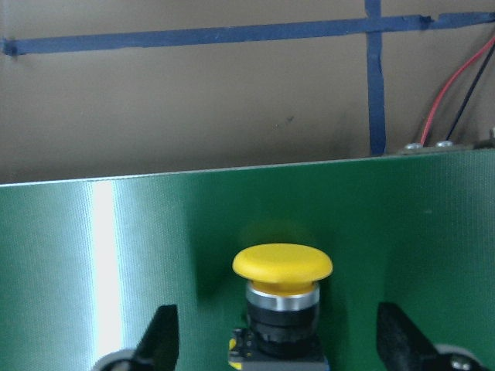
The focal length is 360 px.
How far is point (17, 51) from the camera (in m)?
0.24
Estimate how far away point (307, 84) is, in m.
0.23
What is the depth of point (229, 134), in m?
0.23
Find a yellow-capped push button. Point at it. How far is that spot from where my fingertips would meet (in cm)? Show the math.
Where the fingertips would meet: pixel (275, 314), depth ≈ 16.0 cm
Yellow-capped push button: pixel (284, 270), depth ≈ 14.3 cm
Ahead = object depth - fingertip depth = 14.3 - 16.0 = -1.7 cm
Right of the fingertips ≈ 0.2 cm
Down from the fingertips ≈ -2.4 cm
Total distance = √(ahead² + right² + down²) = √((-1.7)² + 0.2² + (-2.4)²) = 2.9 cm
